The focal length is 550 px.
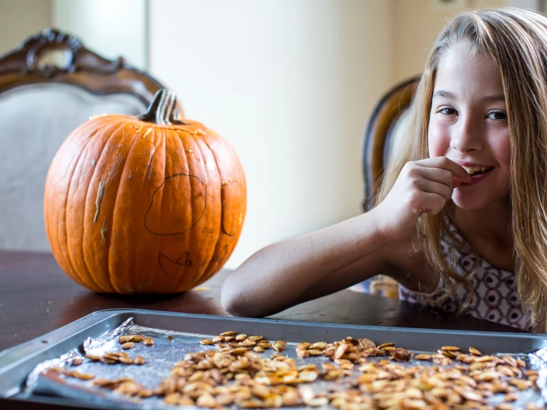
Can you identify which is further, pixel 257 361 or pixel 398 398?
pixel 257 361

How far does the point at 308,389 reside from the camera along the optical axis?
1.49 ft

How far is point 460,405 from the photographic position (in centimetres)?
43

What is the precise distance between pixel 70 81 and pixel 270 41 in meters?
1.22

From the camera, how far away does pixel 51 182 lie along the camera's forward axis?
841mm

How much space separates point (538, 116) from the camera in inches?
30.4

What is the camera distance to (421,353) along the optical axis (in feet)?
1.81

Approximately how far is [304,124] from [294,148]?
148 millimetres

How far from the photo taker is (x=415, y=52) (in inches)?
114

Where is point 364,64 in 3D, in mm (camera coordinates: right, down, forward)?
(497, -772, 2986)

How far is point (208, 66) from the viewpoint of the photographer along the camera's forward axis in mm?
2214

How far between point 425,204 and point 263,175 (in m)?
1.83

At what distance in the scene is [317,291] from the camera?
0.81 meters

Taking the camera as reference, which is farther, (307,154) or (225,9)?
(307,154)

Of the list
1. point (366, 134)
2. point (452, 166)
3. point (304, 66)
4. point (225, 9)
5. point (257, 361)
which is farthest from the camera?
point (304, 66)

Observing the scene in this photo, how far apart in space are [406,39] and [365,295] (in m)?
2.38

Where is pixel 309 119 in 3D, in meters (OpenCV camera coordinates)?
(0.19, -0.44, 2.81)

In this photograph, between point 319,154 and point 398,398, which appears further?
point 319,154

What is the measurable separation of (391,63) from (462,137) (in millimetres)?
2417

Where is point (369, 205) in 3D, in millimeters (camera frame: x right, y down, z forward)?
(216, 1, 1222)

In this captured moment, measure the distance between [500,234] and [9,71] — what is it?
4.41 feet

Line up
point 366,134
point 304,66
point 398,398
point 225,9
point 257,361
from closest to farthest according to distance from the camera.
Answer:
point 398,398
point 257,361
point 366,134
point 225,9
point 304,66

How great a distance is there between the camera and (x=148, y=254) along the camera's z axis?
79 centimetres
